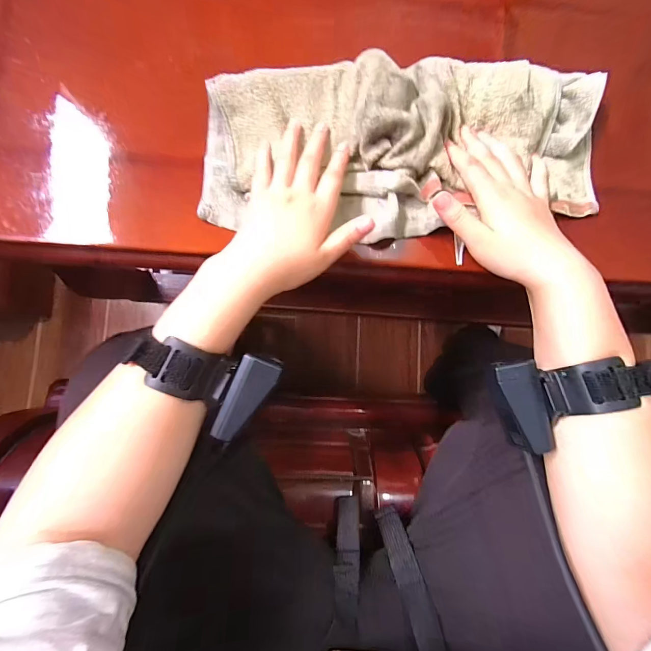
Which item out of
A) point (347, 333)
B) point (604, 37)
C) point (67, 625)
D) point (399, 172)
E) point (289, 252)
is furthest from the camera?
point (604, 37)

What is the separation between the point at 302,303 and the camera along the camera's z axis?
765 millimetres

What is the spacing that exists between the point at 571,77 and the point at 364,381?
0.598m

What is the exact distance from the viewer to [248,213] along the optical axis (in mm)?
264

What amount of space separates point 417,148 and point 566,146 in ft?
0.466

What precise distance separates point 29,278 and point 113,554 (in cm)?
67.5

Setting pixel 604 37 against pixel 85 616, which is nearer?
pixel 85 616

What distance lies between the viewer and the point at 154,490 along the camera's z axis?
22.3cm

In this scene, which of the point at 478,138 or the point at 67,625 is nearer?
the point at 67,625

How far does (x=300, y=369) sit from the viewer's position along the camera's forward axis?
0.765m

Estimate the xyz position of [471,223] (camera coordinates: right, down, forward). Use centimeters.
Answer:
(11.8, -8.2, 26.0)

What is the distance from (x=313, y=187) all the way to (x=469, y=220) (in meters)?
0.131

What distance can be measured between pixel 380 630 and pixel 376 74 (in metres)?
0.484

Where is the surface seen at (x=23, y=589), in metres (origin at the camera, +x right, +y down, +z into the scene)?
(-0.150, 0.131, 0.160)

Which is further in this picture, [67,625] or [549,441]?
[549,441]

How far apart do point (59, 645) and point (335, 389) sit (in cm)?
62.6

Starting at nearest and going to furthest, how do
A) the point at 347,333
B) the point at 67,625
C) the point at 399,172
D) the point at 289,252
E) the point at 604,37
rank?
the point at 67,625 < the point at 289,252 < the point at 399,172 < the point at 347,333 < the point at 604,37

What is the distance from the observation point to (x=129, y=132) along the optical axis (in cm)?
33.9

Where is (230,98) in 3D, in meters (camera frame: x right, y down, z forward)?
(-0.083, -0.198, 0.281)

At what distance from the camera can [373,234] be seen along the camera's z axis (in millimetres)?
285

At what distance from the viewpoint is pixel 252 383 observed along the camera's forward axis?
23.3 cm

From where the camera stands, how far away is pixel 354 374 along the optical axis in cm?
75.7

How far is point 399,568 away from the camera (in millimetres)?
308
